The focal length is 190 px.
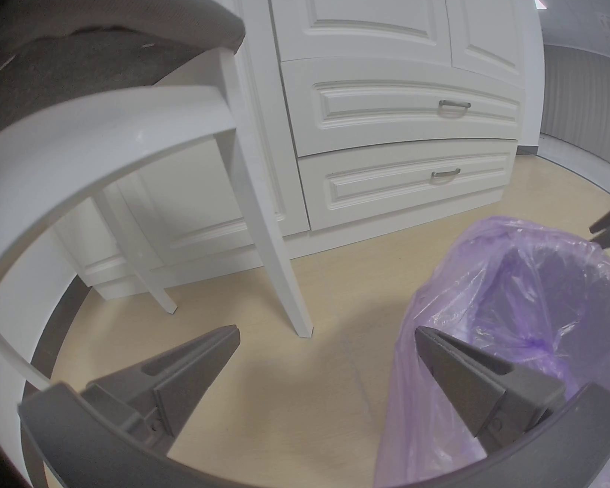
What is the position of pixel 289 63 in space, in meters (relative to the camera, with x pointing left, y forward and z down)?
(0.036, 0.258, -0.315)

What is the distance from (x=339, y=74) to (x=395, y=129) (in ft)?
0.549

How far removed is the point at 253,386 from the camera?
0.945 feet

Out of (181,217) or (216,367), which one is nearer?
(216,367)

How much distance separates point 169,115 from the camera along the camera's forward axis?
0.082m

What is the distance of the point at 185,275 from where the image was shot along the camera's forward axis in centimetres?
50.9

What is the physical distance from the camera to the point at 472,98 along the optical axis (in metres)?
0.303

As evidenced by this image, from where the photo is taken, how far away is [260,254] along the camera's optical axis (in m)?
0.223

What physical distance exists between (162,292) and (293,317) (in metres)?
0.359

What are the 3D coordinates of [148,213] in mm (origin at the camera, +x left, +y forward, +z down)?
(360, 376, -66)

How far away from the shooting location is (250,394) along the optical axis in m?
0.277

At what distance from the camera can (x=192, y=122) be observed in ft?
0.324

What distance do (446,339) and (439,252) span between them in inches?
18.70

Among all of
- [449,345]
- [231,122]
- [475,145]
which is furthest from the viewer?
[475,145]

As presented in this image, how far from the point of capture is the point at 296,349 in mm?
334

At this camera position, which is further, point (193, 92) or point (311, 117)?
point (311, 117)

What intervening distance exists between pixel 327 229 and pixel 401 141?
279 mm

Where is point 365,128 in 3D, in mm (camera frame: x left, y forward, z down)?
(-122, 345, -239)

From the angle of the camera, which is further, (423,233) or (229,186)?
(423,233)

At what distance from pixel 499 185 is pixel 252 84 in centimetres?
84.6

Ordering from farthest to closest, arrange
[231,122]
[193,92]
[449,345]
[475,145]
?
[475,145] → [231,122] → [193,92] → [449,345]

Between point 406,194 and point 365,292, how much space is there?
27.7cm

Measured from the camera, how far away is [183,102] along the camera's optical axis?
3.54 inches
